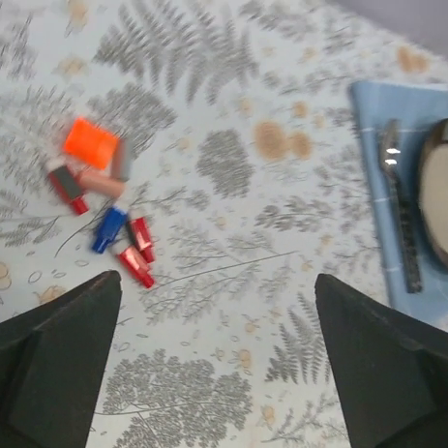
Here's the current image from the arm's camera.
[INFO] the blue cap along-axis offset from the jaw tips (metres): 0.096
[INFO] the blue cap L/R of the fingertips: left
